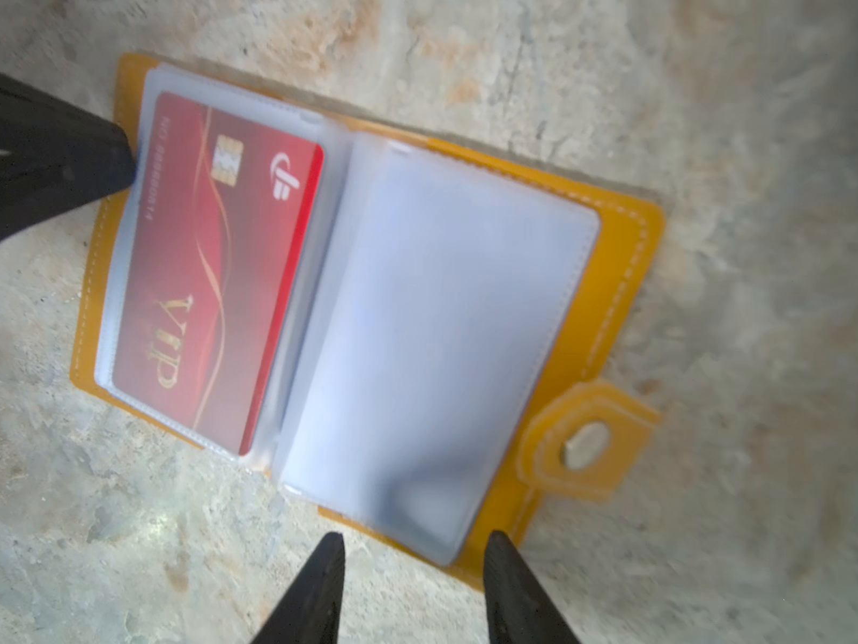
In a top-bottom mirrored copy of this photo, which side shows the mustard-yellow card holder at (620, 251), left or right?
Right

To get the red VIP credit card at (212, 279) farther from the gripper, should someone slide it right or left in the camera image?
Left

If I slice the image with a vertical cut through the gripper, which piece, left or right, would contain the red VIP credit card at (212, 279)?
Left

Would cropping away the left half of the photo leave the part of the mustard-yellow card holder at (620, 251) in it?
Yes

